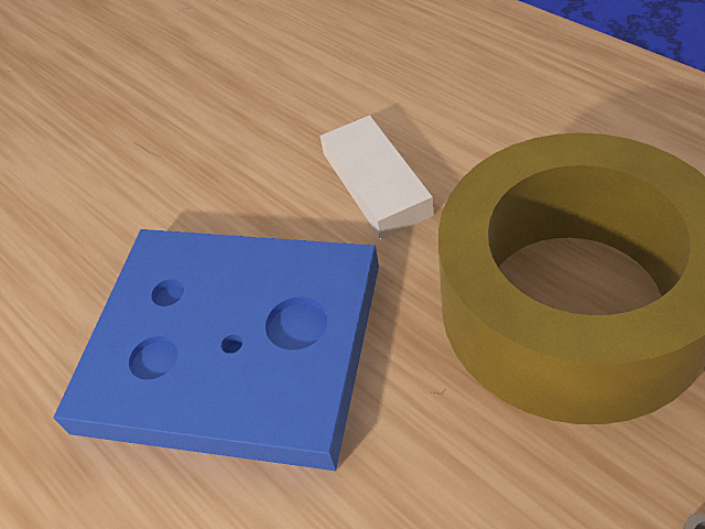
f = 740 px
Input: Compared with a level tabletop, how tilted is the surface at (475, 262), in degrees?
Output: 0 degrees
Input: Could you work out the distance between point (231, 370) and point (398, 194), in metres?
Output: 0.119 metres
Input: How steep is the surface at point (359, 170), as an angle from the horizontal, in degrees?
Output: 0 degrees
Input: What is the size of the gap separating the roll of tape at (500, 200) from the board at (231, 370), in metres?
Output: 0.032 metres
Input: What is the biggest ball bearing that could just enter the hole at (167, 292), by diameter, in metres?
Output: 0.015 metres
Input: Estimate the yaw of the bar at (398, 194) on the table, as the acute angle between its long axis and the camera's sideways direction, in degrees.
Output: 65 degrees
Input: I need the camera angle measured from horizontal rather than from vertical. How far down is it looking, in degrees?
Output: 52 degrees
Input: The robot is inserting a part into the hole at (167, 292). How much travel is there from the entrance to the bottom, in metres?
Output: 0.005 metres
